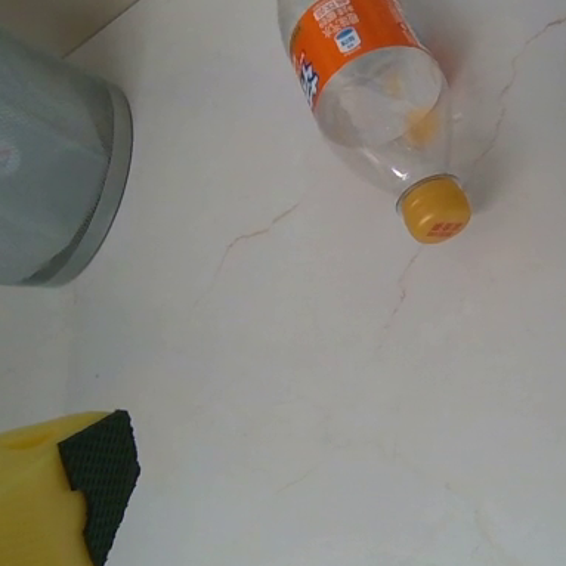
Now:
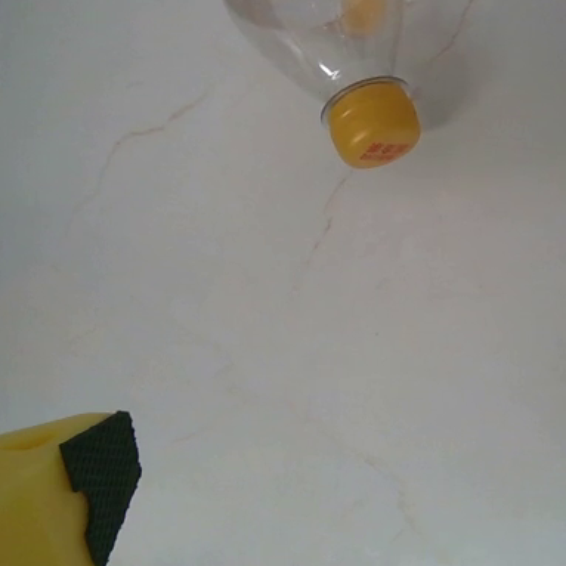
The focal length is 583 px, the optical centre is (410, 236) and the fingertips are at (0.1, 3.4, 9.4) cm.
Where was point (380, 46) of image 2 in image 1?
[436, 153]
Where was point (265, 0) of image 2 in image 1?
[351, 128]
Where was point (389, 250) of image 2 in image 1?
[453, 309]
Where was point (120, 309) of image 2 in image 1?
[233, 380]
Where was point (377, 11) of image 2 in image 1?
[432, 127]
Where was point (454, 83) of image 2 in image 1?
[495, 175]
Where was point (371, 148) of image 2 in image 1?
[434, 227]
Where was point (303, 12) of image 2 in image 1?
[379, 133]
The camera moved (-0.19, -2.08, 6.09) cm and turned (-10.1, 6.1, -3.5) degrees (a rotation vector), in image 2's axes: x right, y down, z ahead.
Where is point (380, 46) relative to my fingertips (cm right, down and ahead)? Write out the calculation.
In image 1: (436, 153)
Lens distortion: small
With the camera's turn undone = (436, 153) rotated by (10.1, -6.1, 3.5) degrees = (382, 44)
Disparity in x = 382 - 380 = 2 px, too small to triangulate
Depth by eye ≈ 20.1 cm
Right of the camera = (x - centre x) * depth / focal length = (380 - 410) * 20.1 / 583 = -1.0 cm
Down from the camera = (y - centre y) * depth / focal length = (46 - 236) * 20.1 / 583 = -6.6 cm
Offset = (right, down, depth) - fingertips = (-1.0, -6.6, 20.1) - (0.1, 3.4, 9.4) = (-1.1, -10.0, 10.7) cm
Is that point where the fingertips would close? no
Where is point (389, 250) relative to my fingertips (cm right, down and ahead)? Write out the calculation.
In image 1: (453, 309)
Lens distortion: small
With the camera's turn undone = (453, 309) rotated by (10.1, -6.1, 3.5) degrees = (389, 206)
Disparity in y = 206 - 250 = -44 px
Pixels from centre = 206 - 236 = -30 px
Depth = (focal length * move down - pixels from centre * move ahead) / disparity = (583 * (-2.08) - (-30) * 6.09) / (-44) = (-1212.64 - (-182.7)) / (-44) = -1029.94 / (-44) = 23.4 cm
Right of the camera = (x - centre x) * depth / focal length = (389 - 410) * 23.4 / 583 = -0.8 cm
Down from the camera = (y - centre y) * depth / focal length = (250 - 236) * 23.4 / 583 = 0.6 cm
Offset = (right, down, depth) - fingertips = (-0.8, 0.6, 23.4) - (0.1, 3.4, 9.4) = (-0.9, -2.8, 14.0) cm
Is that point where the fingertips would close? no
